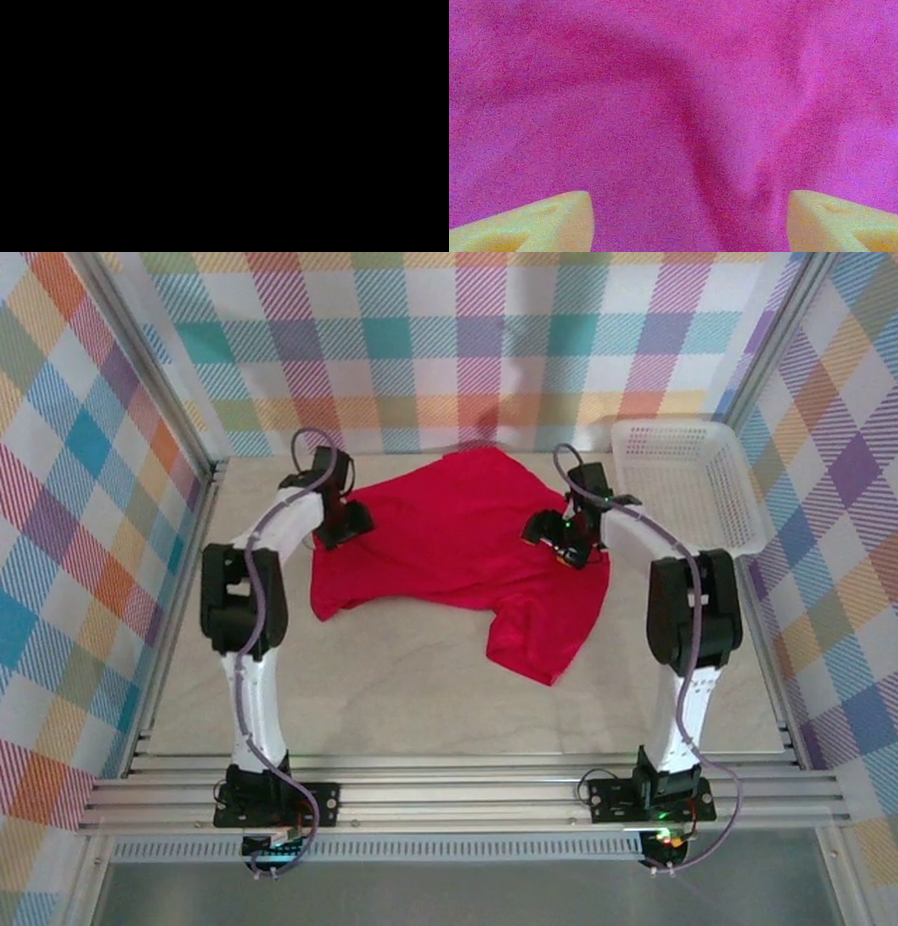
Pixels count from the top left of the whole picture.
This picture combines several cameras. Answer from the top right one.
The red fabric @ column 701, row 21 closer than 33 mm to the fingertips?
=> No
